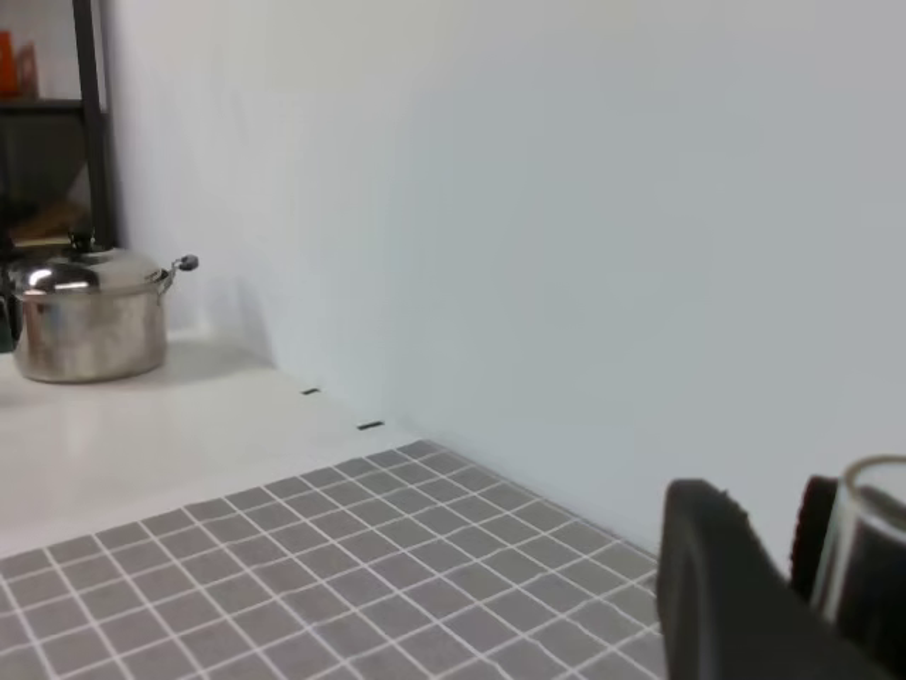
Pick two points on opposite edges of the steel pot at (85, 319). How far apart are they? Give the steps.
Real span ≈ 18.0 cm
Edge pixels: (101, 250), (110, 379)
Span in pixels = √((110 - 101)² + (379 - 250)²) = 129 px
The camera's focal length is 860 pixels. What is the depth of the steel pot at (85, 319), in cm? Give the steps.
Depth = focal length · real span / span in pixels = 860 · 18.0 / 129 = 120.0 cm
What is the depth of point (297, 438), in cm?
96.6
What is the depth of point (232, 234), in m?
1.273
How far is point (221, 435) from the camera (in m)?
0.970
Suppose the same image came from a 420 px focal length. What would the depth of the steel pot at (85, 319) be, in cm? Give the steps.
Depth = focal length · real span / span in pixels = 420 · 18.0 / 129 = 58.6 cm
